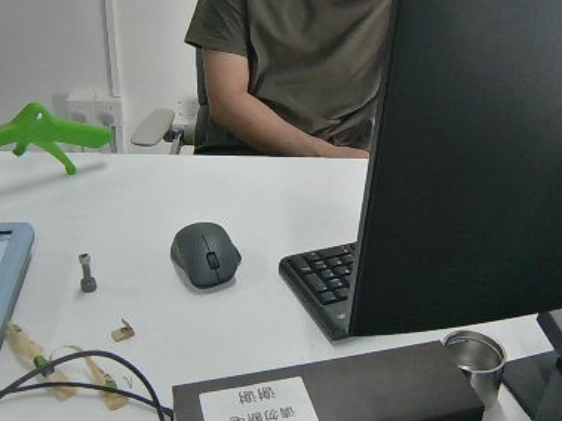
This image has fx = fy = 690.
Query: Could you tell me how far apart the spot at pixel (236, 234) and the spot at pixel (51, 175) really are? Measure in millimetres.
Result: 300 mm
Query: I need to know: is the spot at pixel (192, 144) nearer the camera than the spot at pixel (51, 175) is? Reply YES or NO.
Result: NO
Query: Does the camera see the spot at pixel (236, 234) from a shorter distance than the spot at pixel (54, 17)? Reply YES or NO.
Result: YES
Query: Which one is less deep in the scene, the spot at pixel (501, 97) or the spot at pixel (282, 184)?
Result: the spot at pixel (501, 97)
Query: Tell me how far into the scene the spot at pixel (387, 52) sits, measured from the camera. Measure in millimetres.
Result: 372 mm
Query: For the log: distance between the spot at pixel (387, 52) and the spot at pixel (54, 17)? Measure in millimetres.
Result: 1996 mm
